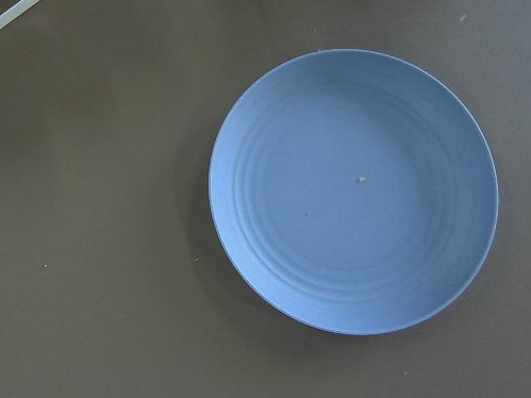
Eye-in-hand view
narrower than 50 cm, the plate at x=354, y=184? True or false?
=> true
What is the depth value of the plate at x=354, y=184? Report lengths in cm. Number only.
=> 41.2
